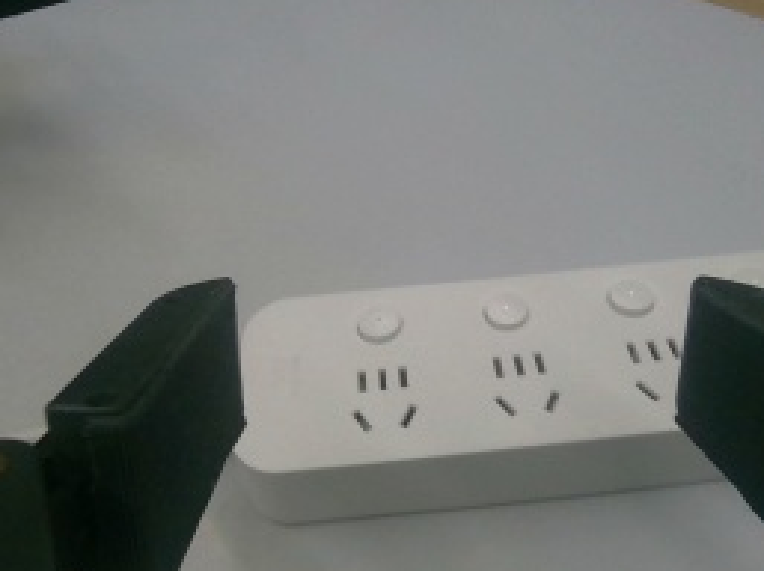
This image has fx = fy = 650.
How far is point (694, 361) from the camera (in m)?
0.096
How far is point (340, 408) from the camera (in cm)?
19.3
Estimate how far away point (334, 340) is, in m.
0.212
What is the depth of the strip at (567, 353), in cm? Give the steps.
Real size ≈ 7.4 cm
Endpoints: (559, 271), (582, 493)
Size in pixels = √((582 - 559)² + (493 - 271)²) = 223 px
Depth = focal length × real size / size in pixels = 650 × 7.4 / 223 = 21.6 cm
